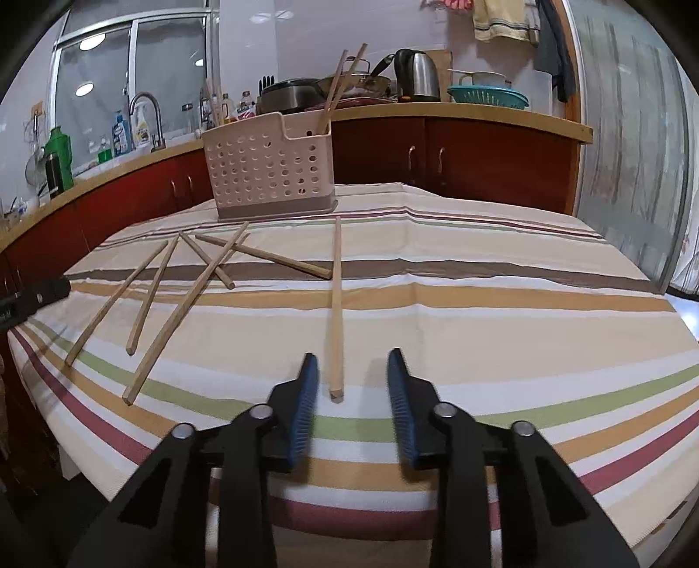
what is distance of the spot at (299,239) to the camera 10.7in, roughly.
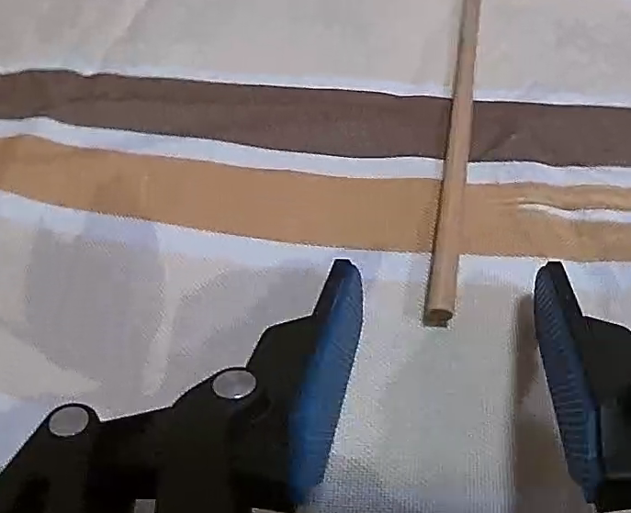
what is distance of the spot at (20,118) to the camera 7.3in, roughly.
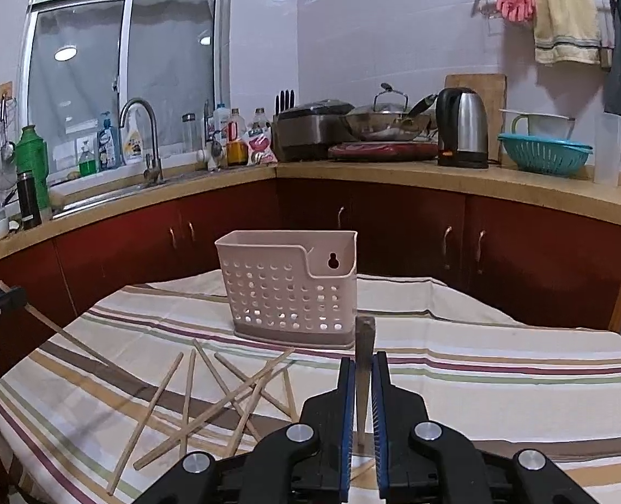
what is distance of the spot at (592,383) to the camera 10.8in, roughly.
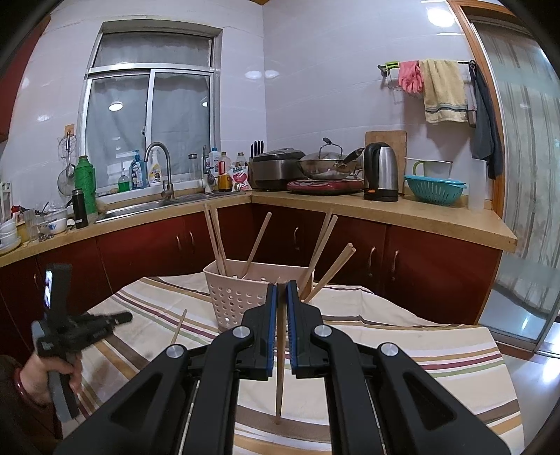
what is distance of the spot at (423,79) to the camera 25.7in, roughly.
